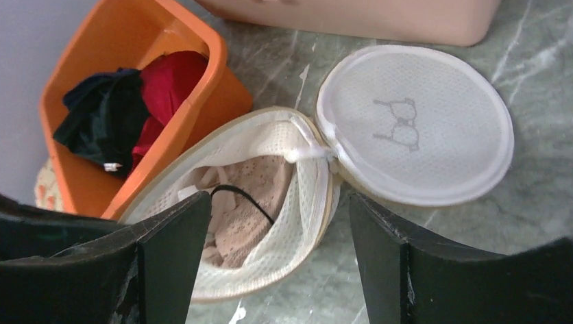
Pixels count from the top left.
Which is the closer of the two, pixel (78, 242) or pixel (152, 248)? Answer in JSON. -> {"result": "pixel (152, 248)"}
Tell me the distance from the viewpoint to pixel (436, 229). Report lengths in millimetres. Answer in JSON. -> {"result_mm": 250}
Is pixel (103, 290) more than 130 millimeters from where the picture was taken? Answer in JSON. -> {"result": false}
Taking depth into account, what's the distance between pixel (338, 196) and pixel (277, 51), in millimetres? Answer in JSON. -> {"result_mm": 226}
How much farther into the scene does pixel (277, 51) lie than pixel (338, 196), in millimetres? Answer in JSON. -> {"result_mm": 110}
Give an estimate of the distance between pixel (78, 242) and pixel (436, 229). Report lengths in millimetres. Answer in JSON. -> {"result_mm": 279}
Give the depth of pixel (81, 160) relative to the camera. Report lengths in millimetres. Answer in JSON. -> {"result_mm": 439}
